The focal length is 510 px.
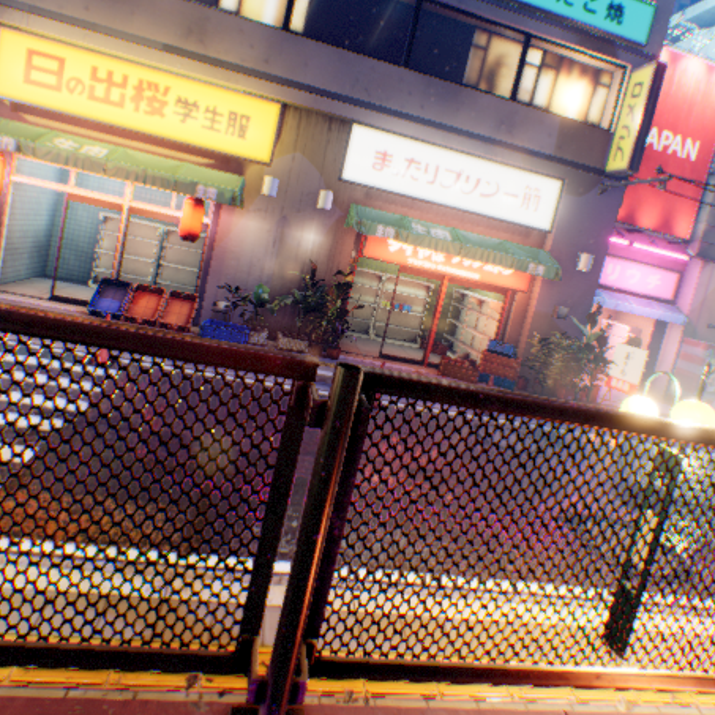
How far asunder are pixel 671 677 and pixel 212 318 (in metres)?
10.4

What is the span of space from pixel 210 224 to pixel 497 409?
10.6m

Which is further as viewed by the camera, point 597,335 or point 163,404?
point 597,335

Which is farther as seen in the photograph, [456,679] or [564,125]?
[564,125]

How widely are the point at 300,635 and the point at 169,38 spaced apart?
11648mm

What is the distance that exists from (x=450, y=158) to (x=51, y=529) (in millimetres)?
10484

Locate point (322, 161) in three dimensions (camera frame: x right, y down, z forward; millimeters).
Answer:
(-795, -4562, 11213)

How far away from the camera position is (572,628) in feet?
14.5

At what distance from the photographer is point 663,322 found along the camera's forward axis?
1625 centimetres

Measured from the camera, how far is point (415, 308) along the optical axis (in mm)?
15590

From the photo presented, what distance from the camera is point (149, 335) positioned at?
1.60 meters

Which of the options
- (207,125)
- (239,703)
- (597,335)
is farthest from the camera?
(597,335)

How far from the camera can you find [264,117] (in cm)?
1062

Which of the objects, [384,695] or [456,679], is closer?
[456,679]

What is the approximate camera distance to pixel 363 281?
1510cm

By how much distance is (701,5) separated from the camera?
15229mm

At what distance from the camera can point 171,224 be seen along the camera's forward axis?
1392cm

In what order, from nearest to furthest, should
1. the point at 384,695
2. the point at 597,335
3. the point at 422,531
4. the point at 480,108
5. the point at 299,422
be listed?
the point at 299,422 < the point at 384,695 < the point at 422,531 < the point at 480,108 < the point at 597,335

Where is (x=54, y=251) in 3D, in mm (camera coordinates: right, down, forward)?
(-8199, -2947, 13637)

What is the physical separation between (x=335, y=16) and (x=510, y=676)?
12.6 meters

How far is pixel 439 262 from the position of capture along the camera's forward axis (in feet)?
40.1

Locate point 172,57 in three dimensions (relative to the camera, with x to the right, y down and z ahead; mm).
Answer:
(-3841, -6273, 9932)

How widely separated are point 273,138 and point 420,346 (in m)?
7.65
